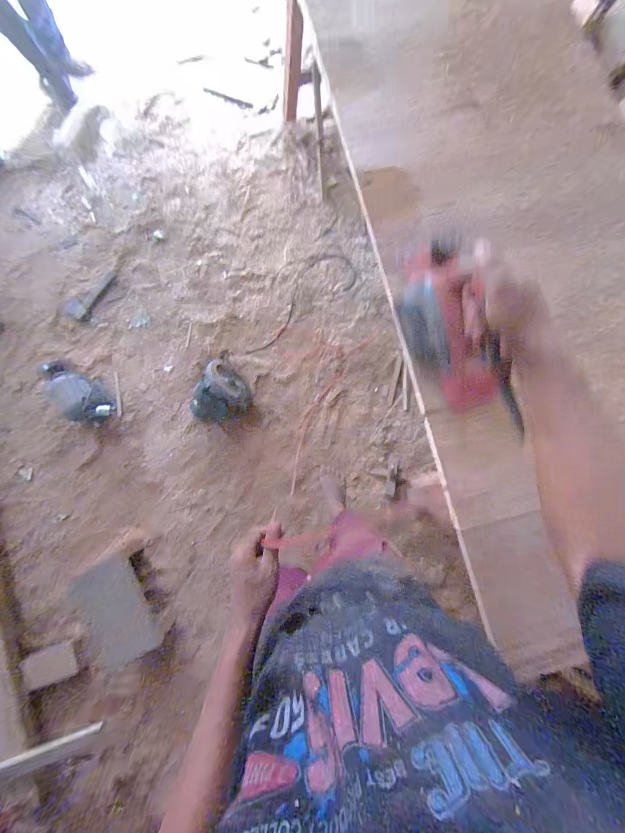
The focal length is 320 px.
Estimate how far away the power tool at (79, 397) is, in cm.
123.2
